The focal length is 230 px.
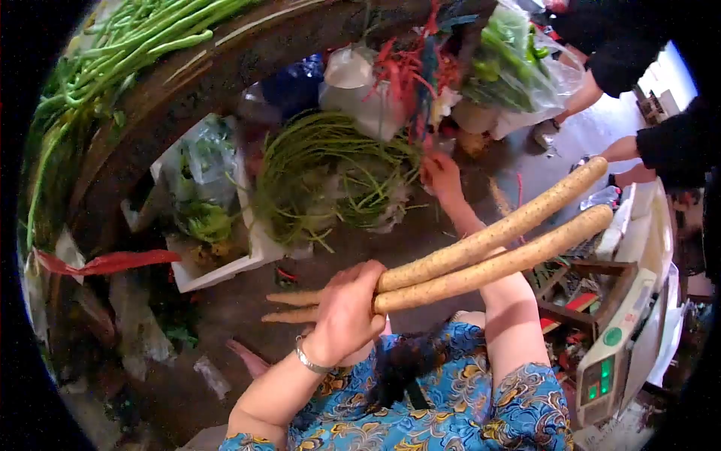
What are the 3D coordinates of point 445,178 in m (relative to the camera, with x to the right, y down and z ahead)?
(0.154, -0.097, 0.447)

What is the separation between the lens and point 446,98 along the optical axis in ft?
1.188

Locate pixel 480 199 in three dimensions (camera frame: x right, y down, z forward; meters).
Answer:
(0.430, -0.104, 0.819)

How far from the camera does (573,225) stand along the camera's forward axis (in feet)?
0.533

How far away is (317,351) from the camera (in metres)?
0.241

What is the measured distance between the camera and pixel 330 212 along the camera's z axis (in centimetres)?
68.9

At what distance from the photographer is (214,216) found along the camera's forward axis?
556 mm

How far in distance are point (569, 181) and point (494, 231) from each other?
0.095 meters

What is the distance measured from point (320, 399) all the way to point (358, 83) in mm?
437

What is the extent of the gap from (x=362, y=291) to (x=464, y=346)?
22.8 cm

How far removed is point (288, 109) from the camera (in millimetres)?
523

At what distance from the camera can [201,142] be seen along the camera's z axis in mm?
483

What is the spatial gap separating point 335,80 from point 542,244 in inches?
11.53

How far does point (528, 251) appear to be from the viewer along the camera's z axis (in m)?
0.186

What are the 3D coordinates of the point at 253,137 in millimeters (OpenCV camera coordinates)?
(-320, -244, 544)

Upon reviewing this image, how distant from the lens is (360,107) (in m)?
0.518
